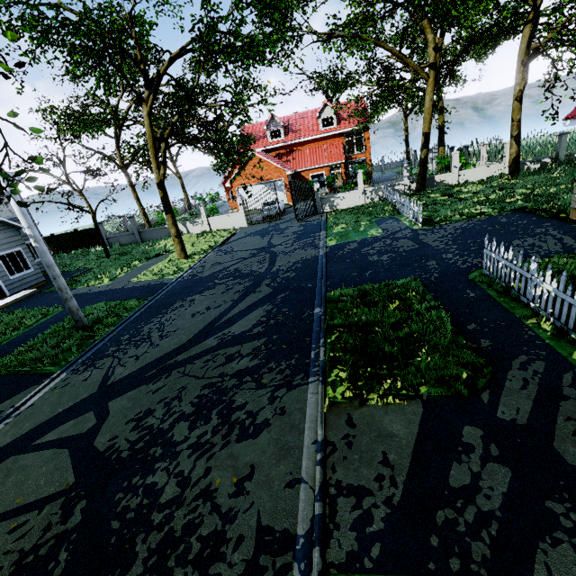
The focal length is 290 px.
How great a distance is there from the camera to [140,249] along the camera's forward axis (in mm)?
20688

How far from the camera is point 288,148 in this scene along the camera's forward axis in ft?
110

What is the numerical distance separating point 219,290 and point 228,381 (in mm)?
5651

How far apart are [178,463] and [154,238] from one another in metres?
24.4

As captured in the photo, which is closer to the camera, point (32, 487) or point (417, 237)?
point (32, 487)

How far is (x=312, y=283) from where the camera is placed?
1016cm

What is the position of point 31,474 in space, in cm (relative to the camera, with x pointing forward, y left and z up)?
(484, 431, -314)

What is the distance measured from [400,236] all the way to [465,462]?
416 inches

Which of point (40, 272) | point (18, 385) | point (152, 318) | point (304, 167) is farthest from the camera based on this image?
point (304, 167)

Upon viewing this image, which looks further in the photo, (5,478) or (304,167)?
(304,167)

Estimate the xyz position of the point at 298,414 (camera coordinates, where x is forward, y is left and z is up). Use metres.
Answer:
(4.95, -0.18, -2.17)

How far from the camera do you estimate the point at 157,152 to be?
15062 mm

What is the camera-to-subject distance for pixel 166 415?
5504 millimetres

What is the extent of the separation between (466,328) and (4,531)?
833 centimetres

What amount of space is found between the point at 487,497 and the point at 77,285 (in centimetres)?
1818

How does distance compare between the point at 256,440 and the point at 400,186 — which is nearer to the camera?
the point at 256,440

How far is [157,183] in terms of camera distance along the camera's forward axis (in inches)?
609

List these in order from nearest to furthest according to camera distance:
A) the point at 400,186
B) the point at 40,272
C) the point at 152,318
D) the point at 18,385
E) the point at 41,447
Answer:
the point at 41,447
the point at 18,385
the point at 152,318
the point at 40,272
the point at 400,186

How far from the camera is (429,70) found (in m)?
17.8

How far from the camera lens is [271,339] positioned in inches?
286

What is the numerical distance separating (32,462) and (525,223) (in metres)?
15.5

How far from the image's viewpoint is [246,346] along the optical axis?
23.6 ft

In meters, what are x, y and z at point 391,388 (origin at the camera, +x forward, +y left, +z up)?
(4.99, -1.79, -1.74)
